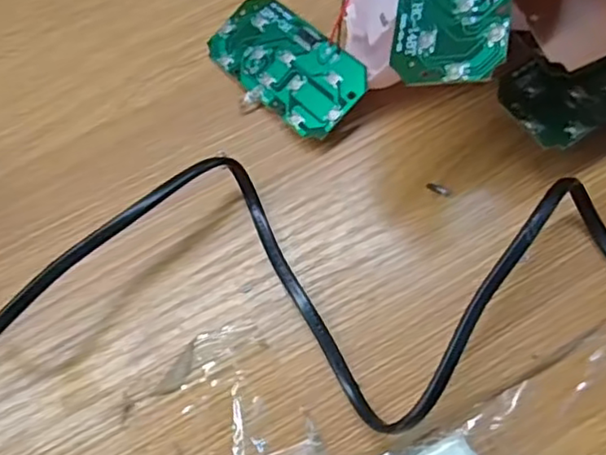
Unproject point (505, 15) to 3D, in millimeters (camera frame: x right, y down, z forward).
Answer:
(61, -64, 191)

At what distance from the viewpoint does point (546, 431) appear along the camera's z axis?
213 millimetres

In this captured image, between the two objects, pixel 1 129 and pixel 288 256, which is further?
pixel 1 129

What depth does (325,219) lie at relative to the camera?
247mm

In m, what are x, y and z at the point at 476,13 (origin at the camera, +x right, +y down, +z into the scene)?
(0.054, -0.066, 0.197)

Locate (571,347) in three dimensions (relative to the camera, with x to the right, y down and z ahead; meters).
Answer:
(0.095, 0.042, 0.222)

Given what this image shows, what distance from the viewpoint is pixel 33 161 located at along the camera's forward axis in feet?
0.869

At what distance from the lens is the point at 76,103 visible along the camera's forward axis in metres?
0.277

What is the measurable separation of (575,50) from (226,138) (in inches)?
5.27

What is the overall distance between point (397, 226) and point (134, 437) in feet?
0.402

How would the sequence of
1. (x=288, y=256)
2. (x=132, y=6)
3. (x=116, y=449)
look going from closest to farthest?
(x=116, y=449) < (x=288, y=256) < (x=132, y=6)

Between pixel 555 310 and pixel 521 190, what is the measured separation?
0.048 metres

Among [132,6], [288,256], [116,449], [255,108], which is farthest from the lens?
[132,6]

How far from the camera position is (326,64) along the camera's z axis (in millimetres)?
259

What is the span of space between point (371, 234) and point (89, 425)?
0.124m

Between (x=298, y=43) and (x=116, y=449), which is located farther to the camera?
(x=298, y=43)

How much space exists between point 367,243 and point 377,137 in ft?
0.153

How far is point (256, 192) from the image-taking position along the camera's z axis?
0.250 m

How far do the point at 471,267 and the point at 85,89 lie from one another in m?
0.181

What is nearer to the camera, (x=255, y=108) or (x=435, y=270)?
(x=435, y=270)

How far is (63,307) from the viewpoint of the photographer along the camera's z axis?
0.238 metres

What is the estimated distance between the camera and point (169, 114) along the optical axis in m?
0.271

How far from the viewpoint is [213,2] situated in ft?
0.958
